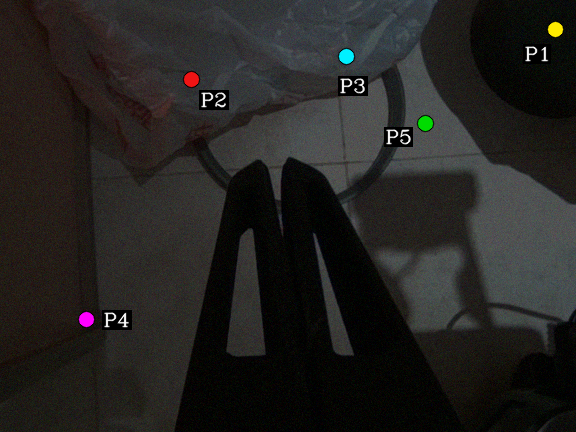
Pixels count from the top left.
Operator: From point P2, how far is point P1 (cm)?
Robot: 33.1 centimeters
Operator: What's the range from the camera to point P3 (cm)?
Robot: 62.8 centimeters
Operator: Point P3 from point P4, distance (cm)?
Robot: 39.8 centimeters
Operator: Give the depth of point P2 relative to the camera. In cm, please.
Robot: 52.6 centimeters
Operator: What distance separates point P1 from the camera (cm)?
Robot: 55.1 centimeters
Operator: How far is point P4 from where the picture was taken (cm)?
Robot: 61.8 centimeters
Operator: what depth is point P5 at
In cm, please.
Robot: 71.4 centimeters
